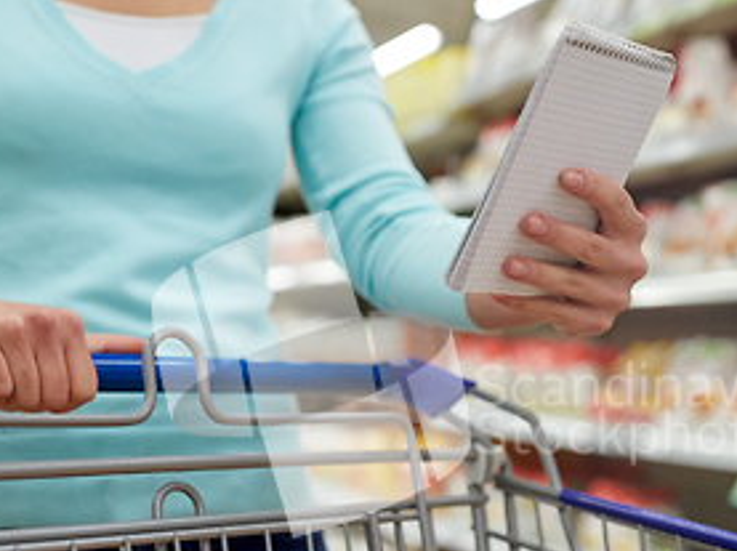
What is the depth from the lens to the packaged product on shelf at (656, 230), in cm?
254.3
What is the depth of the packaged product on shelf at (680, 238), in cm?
241.8
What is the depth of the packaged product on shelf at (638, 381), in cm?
254.3
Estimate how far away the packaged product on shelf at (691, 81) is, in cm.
232.0
